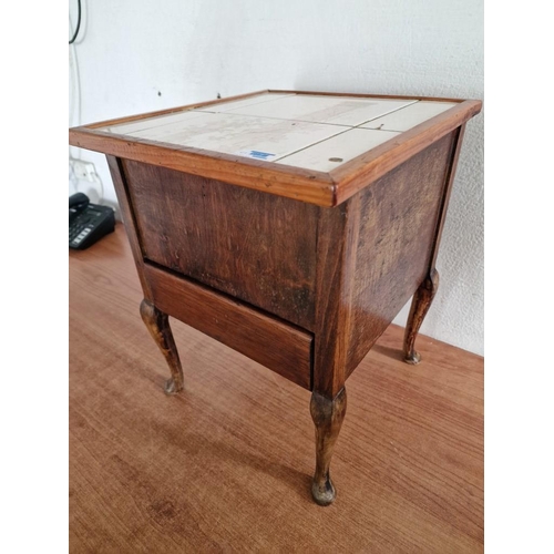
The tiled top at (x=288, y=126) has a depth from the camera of 25.8 inches.
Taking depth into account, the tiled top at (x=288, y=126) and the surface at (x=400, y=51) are 11.4 inches apart.
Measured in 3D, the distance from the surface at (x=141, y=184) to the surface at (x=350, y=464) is 18.9 inches.
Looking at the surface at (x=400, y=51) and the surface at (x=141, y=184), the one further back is the surface at (x=400, y=51).
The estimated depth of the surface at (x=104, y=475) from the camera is 31.3 inches.
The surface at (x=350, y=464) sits 31.5 inches from the camera.
